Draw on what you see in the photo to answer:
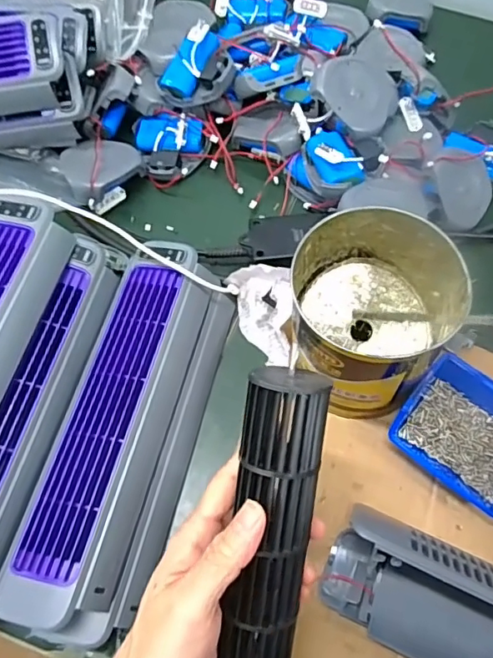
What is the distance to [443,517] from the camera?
389 millimetres

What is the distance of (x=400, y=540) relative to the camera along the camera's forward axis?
12.66 inches

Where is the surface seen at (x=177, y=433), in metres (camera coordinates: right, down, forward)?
(-0.052, 0.085, 0.414)

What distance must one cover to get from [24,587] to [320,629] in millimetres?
208

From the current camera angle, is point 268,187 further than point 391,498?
Yes

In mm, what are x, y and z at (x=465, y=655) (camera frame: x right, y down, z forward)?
(179, 267, 391)

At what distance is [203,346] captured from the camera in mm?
449

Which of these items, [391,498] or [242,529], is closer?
[242,529]

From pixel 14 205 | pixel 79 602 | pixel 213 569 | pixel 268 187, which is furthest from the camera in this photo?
pixel 268 187

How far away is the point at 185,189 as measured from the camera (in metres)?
0.549

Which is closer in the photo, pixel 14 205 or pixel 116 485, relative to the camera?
pixel 116 485

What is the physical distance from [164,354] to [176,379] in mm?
23

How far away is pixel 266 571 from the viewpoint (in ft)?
0.860

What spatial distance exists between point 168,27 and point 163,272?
34.4 cm

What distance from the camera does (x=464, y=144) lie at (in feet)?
1.719

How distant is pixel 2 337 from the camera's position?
1.289ft

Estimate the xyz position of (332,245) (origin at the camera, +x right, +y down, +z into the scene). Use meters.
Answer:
(0.069, -0.062, 0.402)

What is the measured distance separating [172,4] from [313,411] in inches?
22.79

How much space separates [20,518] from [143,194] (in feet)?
1.065

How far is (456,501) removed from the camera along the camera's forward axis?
0.393m

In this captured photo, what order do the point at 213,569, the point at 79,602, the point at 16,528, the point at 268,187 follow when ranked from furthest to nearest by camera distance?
the point at 268,187 → the point at 16,528 → the point at 79,602 → the point at 213,569

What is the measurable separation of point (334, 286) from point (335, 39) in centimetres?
30.6

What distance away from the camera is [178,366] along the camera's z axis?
16.69 inches
